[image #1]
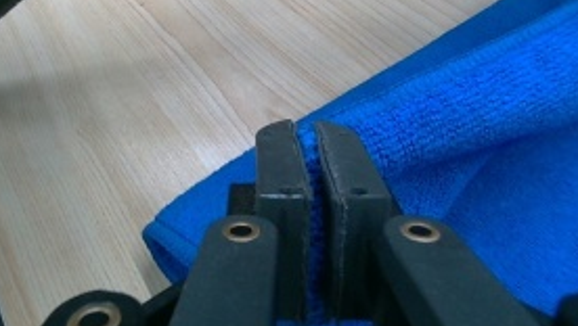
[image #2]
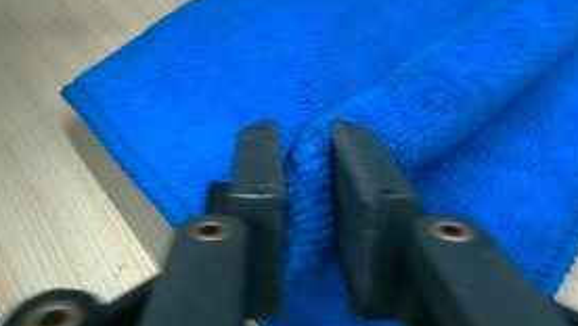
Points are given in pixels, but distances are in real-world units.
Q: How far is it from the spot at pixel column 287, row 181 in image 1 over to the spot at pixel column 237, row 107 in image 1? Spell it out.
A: fourteen centimetres
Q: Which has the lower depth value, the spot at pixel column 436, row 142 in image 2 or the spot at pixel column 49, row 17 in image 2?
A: the spot at pixel column 436, row 142 in image 2
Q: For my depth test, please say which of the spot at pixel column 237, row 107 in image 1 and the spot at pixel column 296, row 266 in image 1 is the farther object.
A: the spot at pixel column 237, row 107 in image 1
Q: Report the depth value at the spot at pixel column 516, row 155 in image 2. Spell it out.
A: thirteen centimetres
